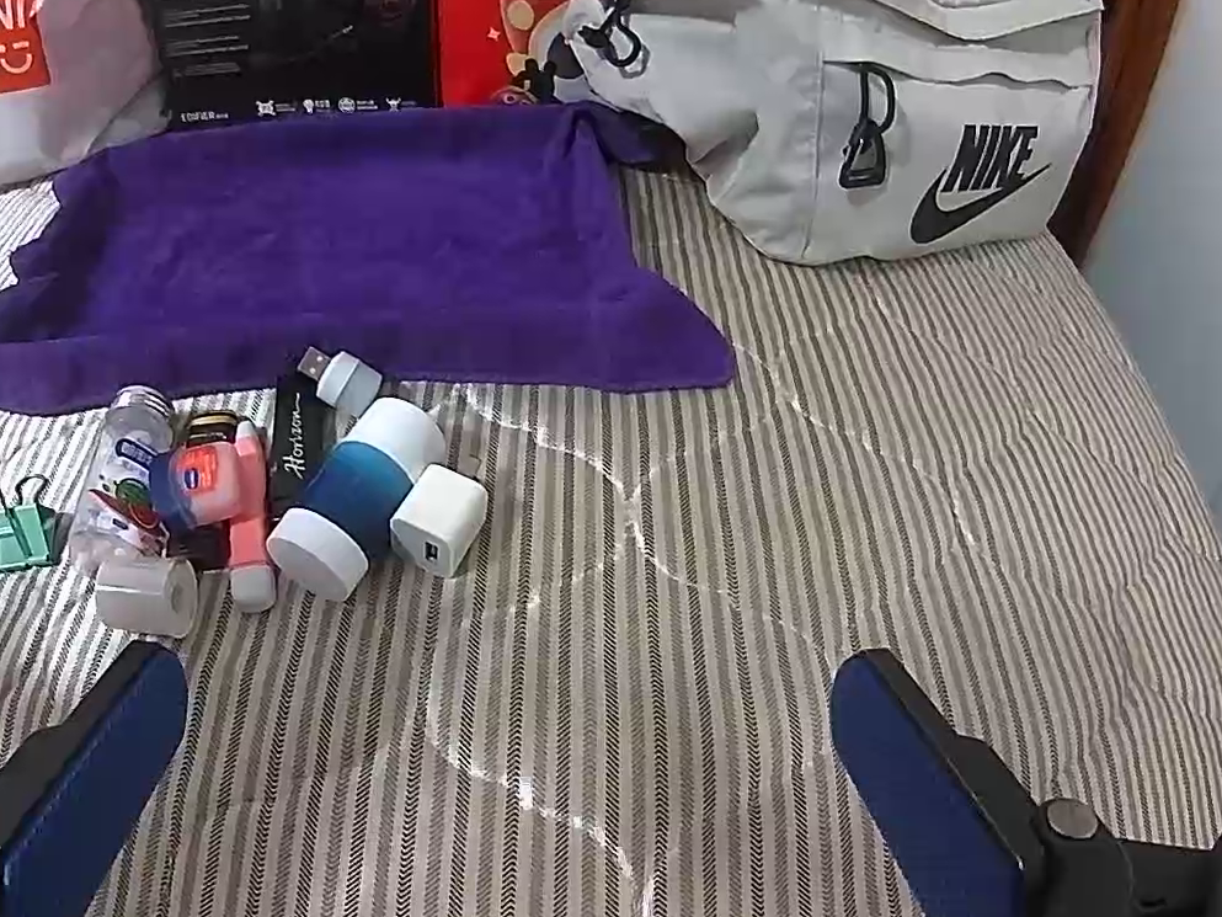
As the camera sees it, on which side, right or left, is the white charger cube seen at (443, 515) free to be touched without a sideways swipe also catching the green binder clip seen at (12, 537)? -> right
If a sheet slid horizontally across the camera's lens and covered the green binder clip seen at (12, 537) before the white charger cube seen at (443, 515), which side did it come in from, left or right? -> left
